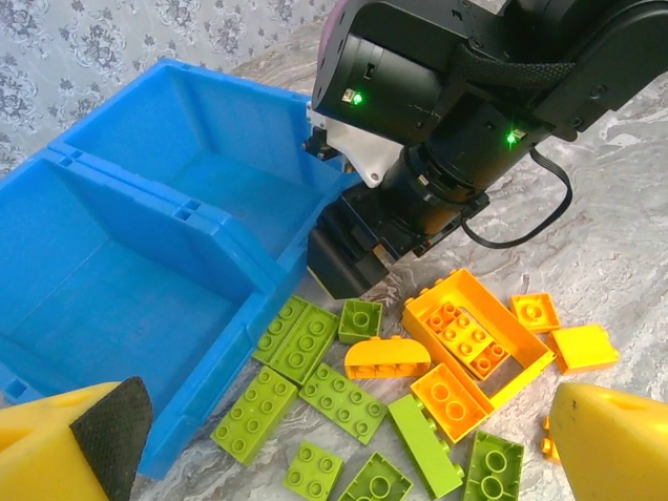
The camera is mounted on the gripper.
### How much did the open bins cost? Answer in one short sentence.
I can't tell their price from the photo.

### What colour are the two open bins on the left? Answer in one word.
Blue

### Would you say the green bricks seen at (x=345, y=403) is behind point (x=620, y=21), depth-wise, from the camera's view?
Yep.

### What's the distance from my viewpoint to point (x=212, y=442) (cm)?
31.2 cm.

### I'm trying to figure out how much farther back point (x=11, y=275) is than the spot seen at (x=155, y=209). Any idea (cm)?
5.5 cm.

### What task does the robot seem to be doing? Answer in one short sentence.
It seems to be sorting toy building bricks into bins.

